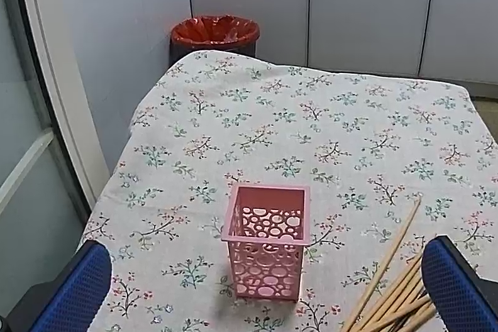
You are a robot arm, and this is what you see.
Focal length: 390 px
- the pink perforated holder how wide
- 3.0 inches
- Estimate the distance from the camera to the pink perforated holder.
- 13.7 inches
